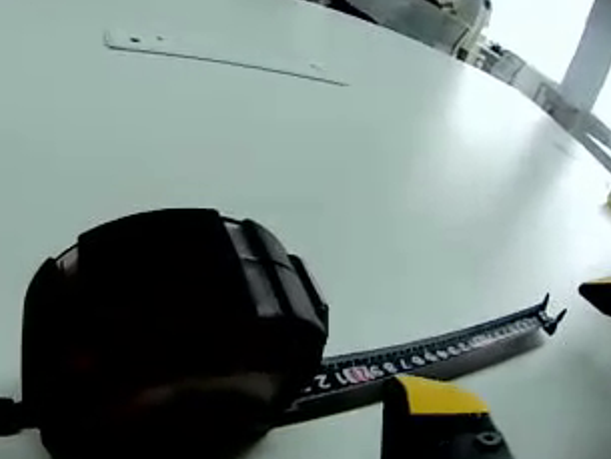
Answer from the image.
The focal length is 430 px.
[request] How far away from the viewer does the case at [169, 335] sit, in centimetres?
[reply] 8.2
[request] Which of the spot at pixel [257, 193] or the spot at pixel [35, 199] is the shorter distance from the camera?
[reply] spot at pixel [35, 199]
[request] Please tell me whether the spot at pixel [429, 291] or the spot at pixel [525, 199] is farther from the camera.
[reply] spot at pixel [525, 199]
